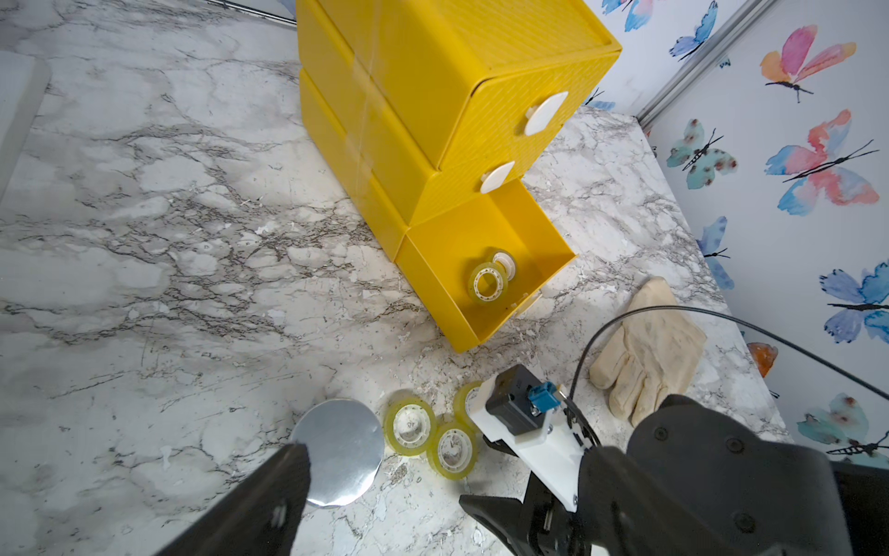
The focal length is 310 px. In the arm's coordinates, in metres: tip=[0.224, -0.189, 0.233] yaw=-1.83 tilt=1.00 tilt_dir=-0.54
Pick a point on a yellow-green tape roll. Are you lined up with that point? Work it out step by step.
Yellow-green tape roll: at (409, 425)
Spot straight below the gripper: (370, 456)
Gap right in the image: about 0.050 m
Gap up in the image: about 0.025 m
Image right, in the arm's axes = (cos(yaw), sin(yaw)) = (cos(-1.83), sin(-1.83)) = (-0.256, -0.967)
Image up, in the arm's axes = (-sin(yaw), cos(yaw)) = (0.967, -0.256)
Move = gap right * image right + gap up * image up = 0.050 * (-0.256, -0.967) + 0.025 * (0.967, -0.256) = (0.011, -0.055) m
Goal = tip + move = (0.224, -0.189) + (0.011, -0.055) = (0.235, -0.244) m
Length of the move = sqrt(0.011^2 + (-0.055)^2) = 0.056 m
Lined up (within 0.02 m)? 0.056 >= 0.02, so no
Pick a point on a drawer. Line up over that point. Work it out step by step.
Drawer: at (492, 56)
Spot straight below the gripper: (370, 456)
Gap right in the image: about 0.026 m
Gap up in the image: about 0.201 m
Image right, in the arm's axes = (cos(yaw), sin(yaw)) = (cos(-1.83), sin(-1.83)) = (-0.256, -0.967)
Image up, in the arm's axes = (-sin(yaw), cos(yaw)) = (0.967, -0.256)
Move = gap right * image right + gap up * image up = 0.026 * (-0.256, -0.967) + 0.201 * (0.967, -0.256) = (0.188, -0.077) m
Goal = tip + move = (0.224, -0.189) + (0.188, -0.077) = (0.412, -0.266) m
Length of the move = sqrt(0.188^2 + (-0.077)^2) = 0.203 m
Lined up before moving (within 0.02 m)? 0.203 >= 0.02, so no
